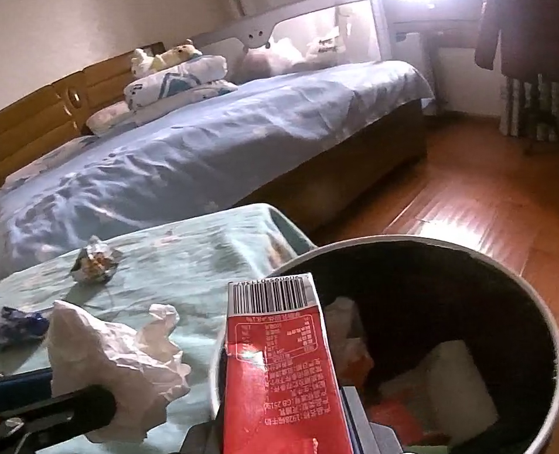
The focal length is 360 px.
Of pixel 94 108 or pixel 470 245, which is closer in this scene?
pixel 470 245

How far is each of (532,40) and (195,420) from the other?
201.6 centimetres

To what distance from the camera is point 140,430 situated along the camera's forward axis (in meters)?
0.14

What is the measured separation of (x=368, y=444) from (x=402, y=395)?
0.20m

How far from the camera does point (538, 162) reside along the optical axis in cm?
150.7

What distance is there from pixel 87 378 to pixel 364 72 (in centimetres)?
147.6

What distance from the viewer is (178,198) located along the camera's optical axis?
2.559 ft

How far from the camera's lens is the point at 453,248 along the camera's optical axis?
0.751 feet

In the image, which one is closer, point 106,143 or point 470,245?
point 470,245

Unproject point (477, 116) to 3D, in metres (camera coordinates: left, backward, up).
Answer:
(-1.317, -2.133, 0.818)

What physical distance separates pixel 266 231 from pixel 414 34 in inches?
85.56

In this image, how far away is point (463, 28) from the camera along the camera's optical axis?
189.0cm

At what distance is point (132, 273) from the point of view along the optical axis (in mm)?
384

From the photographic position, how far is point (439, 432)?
0.21m

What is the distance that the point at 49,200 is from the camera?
66.2 centimetres

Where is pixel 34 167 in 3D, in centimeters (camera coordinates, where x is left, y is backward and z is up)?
(151.9, -187.7, 45.4)

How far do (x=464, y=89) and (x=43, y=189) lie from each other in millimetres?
2417

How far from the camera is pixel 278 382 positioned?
8.7 cm

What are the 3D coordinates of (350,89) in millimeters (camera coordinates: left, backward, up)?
(-245, -1212, 501)

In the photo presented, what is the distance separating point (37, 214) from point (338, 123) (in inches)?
35.62

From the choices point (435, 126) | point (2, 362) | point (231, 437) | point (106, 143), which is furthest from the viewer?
point (435, 126)

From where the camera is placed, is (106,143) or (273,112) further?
(106,143)

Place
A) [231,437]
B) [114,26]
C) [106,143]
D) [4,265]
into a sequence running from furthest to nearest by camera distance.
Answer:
[114,26], [106,143], [4,265], [231,437]
